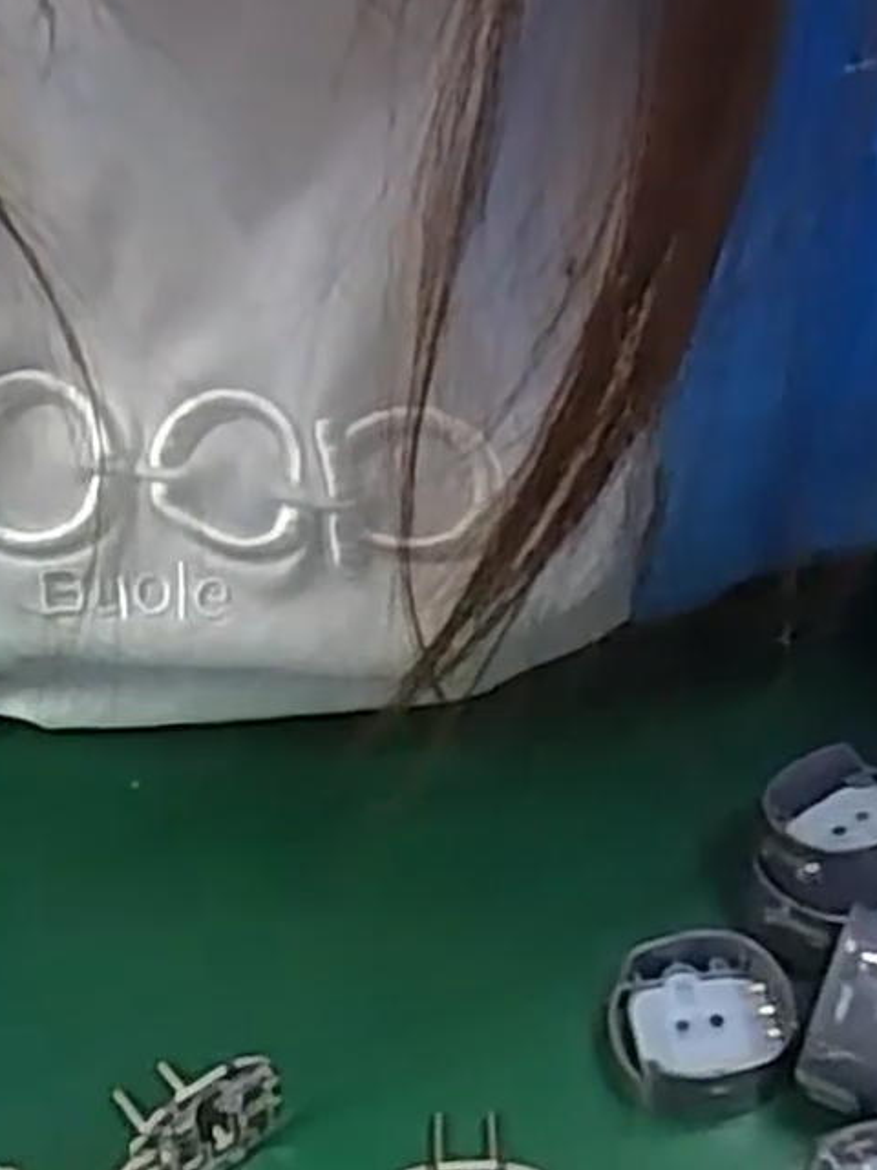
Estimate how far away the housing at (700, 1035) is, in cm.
22.6
